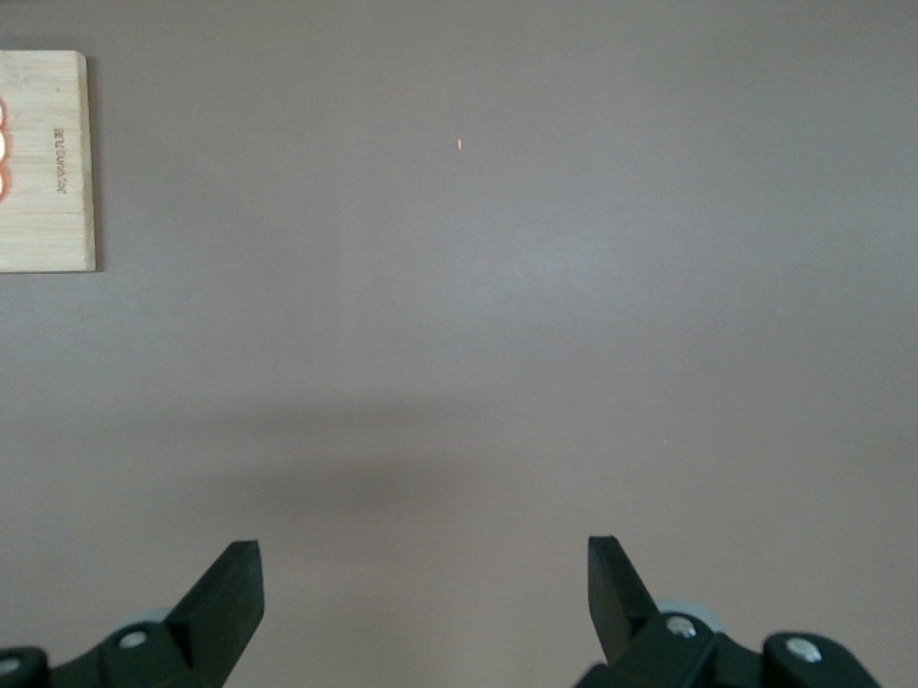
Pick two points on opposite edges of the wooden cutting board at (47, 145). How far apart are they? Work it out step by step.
Real size ~ 23.7 cm
Endpoints: (47, 52), (47, 271)
Apparent size = 271 - 52 = 219 px
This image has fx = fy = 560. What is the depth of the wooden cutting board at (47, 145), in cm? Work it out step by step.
Distance = focal length * real size / apparent size = 560 * 23.7 / 219 = 60.6 cm
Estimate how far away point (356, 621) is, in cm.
65.0
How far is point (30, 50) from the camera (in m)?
0.598
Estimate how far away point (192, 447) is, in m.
0.637
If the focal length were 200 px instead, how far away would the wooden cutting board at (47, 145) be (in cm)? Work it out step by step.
Distance = focal length * real size / apparent size = 200 * 23.7 / 219 = 21.6 cm
